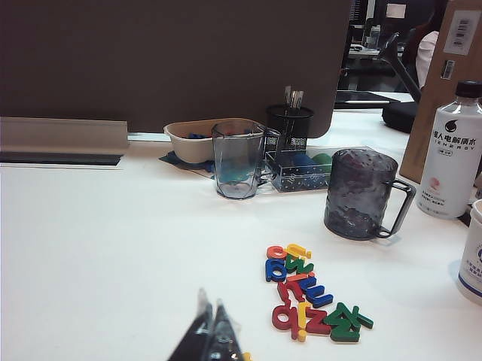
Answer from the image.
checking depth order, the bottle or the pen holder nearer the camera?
Closer: the bottle
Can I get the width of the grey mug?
3.9in wide.
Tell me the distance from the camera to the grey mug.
16.5in, roughly.
